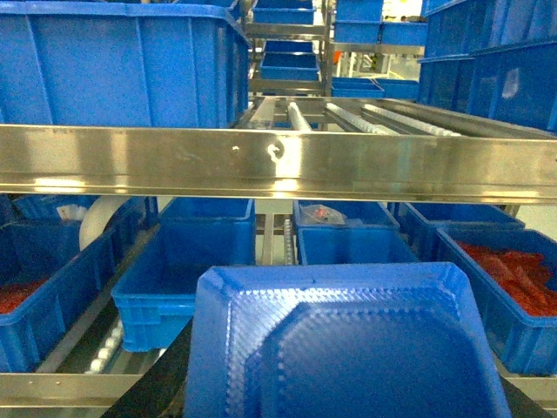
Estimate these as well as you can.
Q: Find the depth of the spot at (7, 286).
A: 1038 millimetres
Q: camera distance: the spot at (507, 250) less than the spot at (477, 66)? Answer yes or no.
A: No
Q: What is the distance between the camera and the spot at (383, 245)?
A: 1167 millimetres
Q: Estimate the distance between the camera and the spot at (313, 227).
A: 1141 millimetres
